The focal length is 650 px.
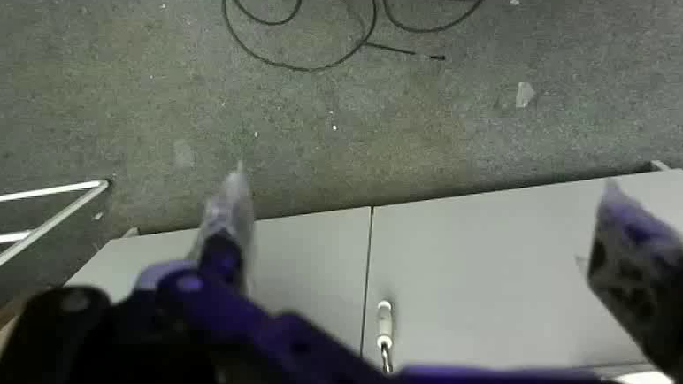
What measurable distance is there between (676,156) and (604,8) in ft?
1.254

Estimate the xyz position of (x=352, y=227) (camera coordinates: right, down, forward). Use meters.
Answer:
(0.022, 0.079, 1.456)

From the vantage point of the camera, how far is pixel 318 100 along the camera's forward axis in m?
1.610

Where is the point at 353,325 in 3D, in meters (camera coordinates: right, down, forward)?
(0.017, 0.214, 1.060)

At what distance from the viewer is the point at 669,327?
0.136 metres

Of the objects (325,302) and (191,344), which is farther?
(325,302)

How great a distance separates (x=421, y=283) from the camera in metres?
1.160

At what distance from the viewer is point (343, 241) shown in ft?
4.551

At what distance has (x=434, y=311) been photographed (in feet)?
3.491

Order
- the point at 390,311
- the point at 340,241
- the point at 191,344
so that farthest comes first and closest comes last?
the point at 340,241 → the point at 390,311 → the point at 191,344

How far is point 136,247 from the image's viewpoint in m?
1.569

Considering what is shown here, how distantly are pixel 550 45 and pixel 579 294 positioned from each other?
692 mm

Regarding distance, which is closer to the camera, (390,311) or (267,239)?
(390,311)

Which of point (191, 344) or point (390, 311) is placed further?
point (390, 311)

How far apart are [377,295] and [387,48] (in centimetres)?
67.0

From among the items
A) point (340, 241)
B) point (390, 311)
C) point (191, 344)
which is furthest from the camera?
point (340, 241)

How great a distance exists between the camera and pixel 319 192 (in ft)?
5.491

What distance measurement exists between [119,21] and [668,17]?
4.241 feet

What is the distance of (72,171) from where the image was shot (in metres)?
1.737

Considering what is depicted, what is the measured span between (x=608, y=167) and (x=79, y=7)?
136.7cm

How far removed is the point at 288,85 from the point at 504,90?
0.517 m

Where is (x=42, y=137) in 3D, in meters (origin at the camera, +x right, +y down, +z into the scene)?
(-0.822, -0.149, 1.721)

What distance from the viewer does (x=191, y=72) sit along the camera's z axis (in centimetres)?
162.5
